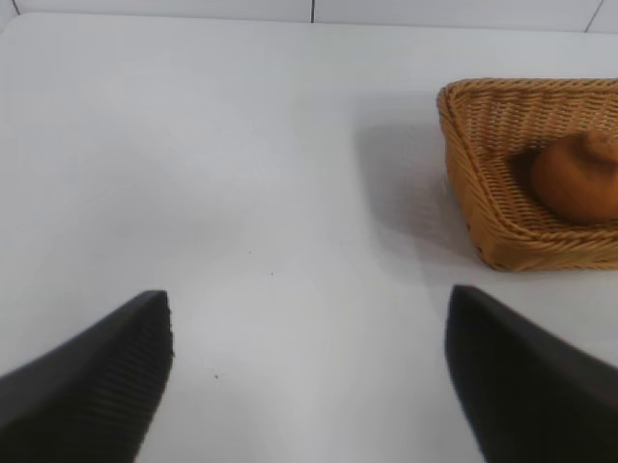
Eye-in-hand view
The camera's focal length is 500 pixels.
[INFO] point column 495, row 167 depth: 20.0 inches
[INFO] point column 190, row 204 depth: 18.6 inches
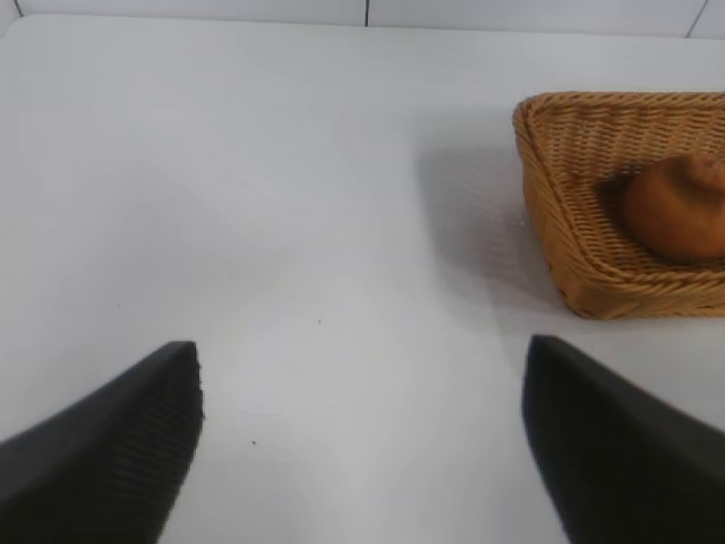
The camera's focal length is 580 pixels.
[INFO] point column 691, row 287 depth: 14.8 inches
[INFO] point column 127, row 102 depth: 22.7 inches
